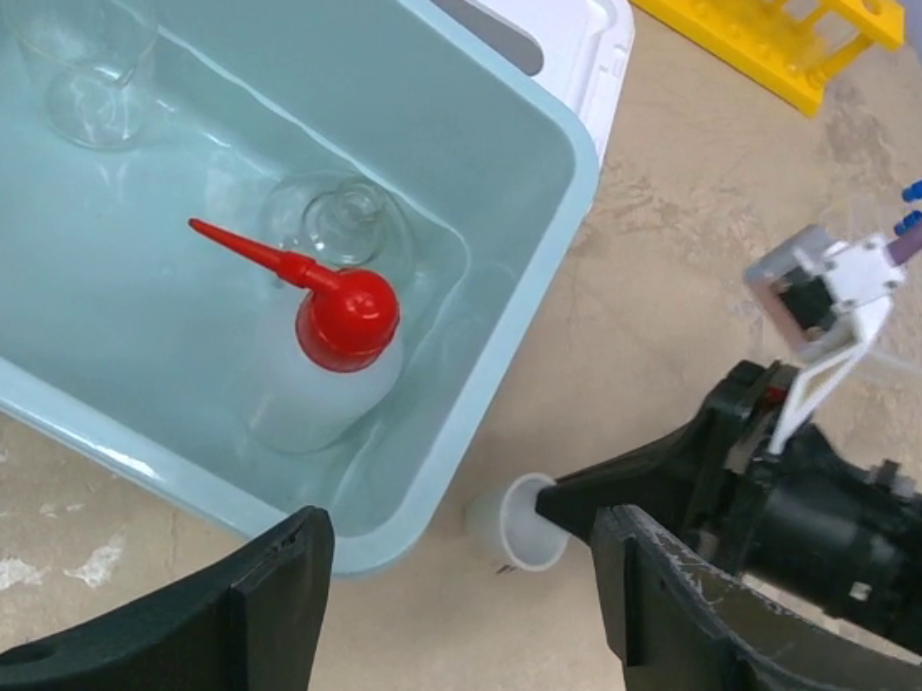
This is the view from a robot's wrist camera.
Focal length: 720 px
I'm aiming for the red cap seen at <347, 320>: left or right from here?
left
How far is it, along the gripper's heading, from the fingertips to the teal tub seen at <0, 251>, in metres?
0.192 metres
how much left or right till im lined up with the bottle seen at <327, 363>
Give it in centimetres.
left by 5.9 centimetres
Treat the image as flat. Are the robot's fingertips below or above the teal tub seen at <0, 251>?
below
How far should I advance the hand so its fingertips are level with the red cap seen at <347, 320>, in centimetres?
10.1 centimetres
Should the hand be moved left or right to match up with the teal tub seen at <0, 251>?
left
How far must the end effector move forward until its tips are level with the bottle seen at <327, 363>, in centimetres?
10.3 centimetres
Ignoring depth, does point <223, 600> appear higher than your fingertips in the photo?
no
